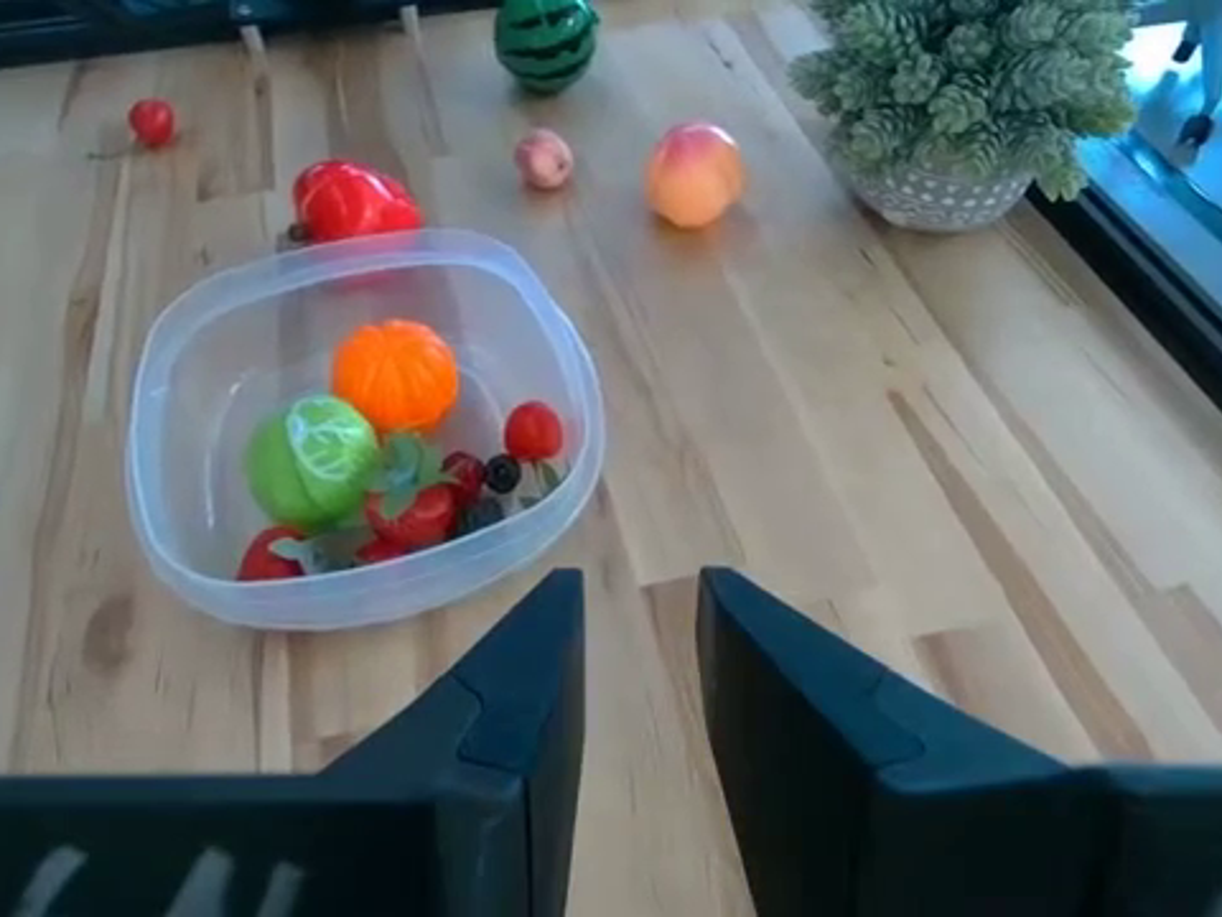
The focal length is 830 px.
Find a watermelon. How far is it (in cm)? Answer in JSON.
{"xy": [546, 44], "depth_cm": 49.4}
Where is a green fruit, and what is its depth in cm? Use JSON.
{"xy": [316, 459], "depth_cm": 29.4}
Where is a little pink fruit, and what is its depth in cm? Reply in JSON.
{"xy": [546, 159], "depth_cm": 45.3}
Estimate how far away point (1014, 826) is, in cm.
4.2
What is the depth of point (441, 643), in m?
0.303
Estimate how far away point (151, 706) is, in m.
0.289
